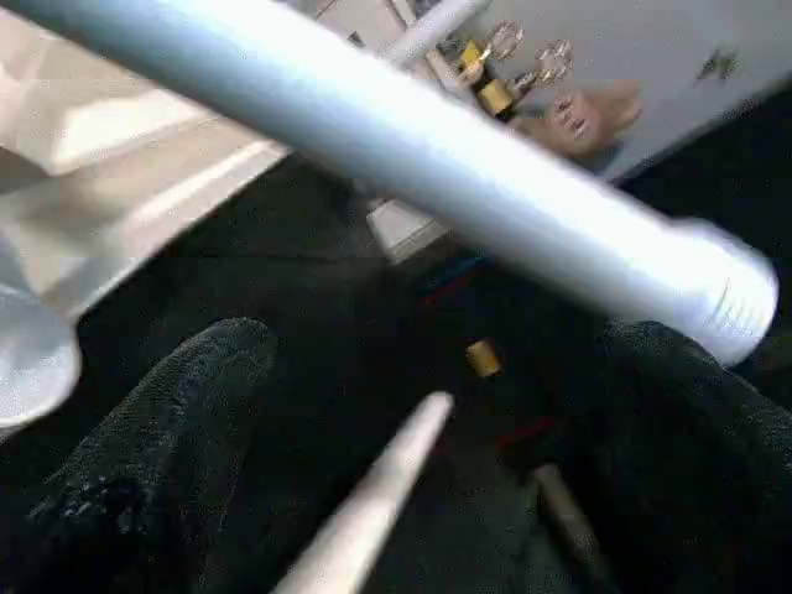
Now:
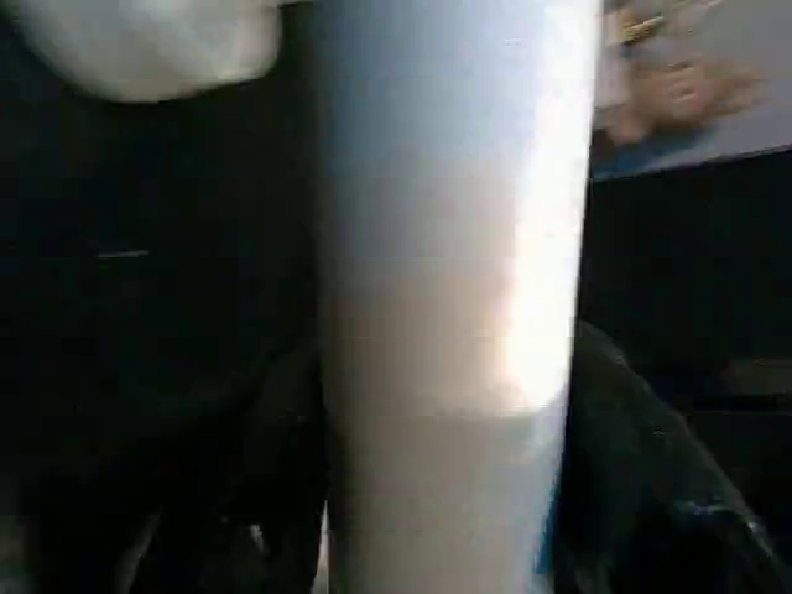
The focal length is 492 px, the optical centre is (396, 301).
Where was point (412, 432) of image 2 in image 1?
out of view
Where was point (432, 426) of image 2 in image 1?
out of view
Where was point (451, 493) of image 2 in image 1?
out of view
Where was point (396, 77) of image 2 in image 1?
out of view
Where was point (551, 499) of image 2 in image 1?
out of view
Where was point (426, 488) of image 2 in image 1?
out of view
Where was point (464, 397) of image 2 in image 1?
out of view
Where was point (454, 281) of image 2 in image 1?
out of view
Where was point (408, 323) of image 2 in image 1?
out of view
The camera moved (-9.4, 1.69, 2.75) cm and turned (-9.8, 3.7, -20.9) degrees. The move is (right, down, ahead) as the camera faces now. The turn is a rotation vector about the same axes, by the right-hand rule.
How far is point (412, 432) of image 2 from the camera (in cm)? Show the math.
In image 1: out of view, so can't triangulate
Depth ~ 7.1 cm
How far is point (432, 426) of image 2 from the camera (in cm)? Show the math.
In image 1: out of view, so can't triangulate
Depth ~ 7.0 cm
